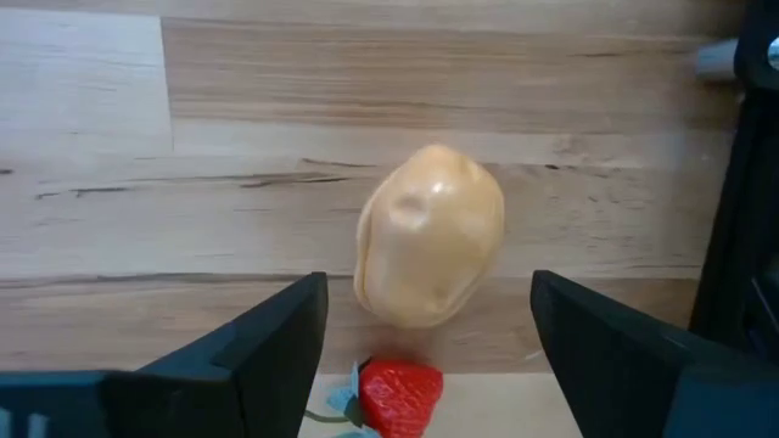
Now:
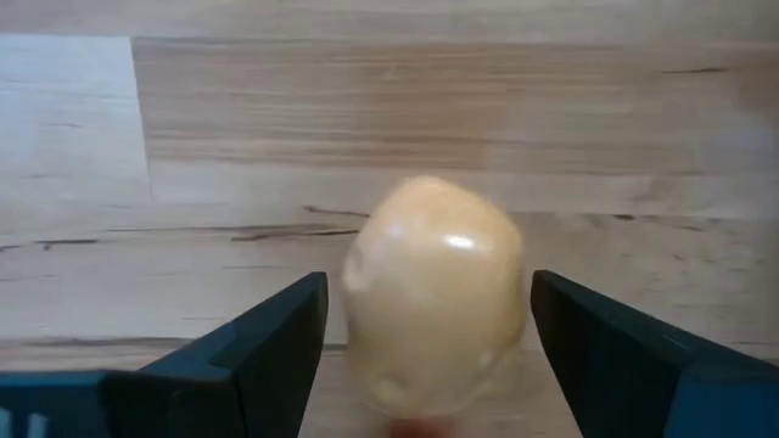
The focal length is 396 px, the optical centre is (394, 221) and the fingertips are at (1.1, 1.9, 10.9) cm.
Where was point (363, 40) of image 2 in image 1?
[352, 25]
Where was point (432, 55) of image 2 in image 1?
[406, 38]
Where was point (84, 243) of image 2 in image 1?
[113, 191]
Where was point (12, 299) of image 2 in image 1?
[47, 242]
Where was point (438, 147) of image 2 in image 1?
[409, 111]
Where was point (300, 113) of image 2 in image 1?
[299, 82]
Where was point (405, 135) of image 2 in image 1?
[384, 101]
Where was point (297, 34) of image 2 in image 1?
[299, 19]
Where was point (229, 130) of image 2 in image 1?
[240, 95]
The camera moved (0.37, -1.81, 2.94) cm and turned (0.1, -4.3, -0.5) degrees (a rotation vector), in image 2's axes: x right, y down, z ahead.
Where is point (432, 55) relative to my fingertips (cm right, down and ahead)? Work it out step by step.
Same point in image 1: (406, 38)
Lens distortion: small
Corrected for the turn = (406, 38) rotated by (-0.1, 4.3, 0.5) degrees = (437, 38)
Disparity in y = 38 - 55 = -17 px
Pixels from centre = 38 - 221 = -183 px
Depth = (focal length * move down - pixels from centre * move ahead) / disparity = (396 * (-1.81) - (-183) * 2.94) / (-17) = (-716.76 - (-538.02)) / (-17) = -178.74 / (-17) = 10.5 cm
Right of the camera = (x - centre x) * depth / focal length = (432 - 394) * 10.5 / 396 = 1.0 cm
Down from the camera = (y - centre y) * depth / focal length = (55 - 221) * 10.5 / 396 = -4.4 cm
From the fingertips = (right, down, depth) - fingertips = (1.0, -4.4, 10.5) - (1.1, 1.9, 10.9) = (-0.1, -6.3, -0.4) cm
If I closed now, would that point be between the fingertips? no
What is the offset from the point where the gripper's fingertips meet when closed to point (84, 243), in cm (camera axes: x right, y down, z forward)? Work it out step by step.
Same point in image 1: (113, 191)
Lens distortion: small
Corrected for the turn = (113, 191) rotated by (-0.1, 4.3, 0.5) degrees = (156, 191)
Disparity in x = 156 - 84 = 72 px
Pixels from centre = 156 - 394 = -238 px
Depth = (focal length * move right - pixels from centre * move ahead) / disparity = (396 * 0.37 - (-238) * 2.94) / 72 = (146.52 - (-699.72)) / 72 = 846.24 / 72 = 11.8 cm
Right of the camera: about -9.4 cm
Down from the camera: about 0.7 cm
From the fingertips = (right, down, depth) - fingertips = (-9.4, 0.7, 11.8) - (1.1, 1.9, 10.9) = (-10.5, -1.2, 0.9) cm
If I closed now, would that point be between the fingertips? no
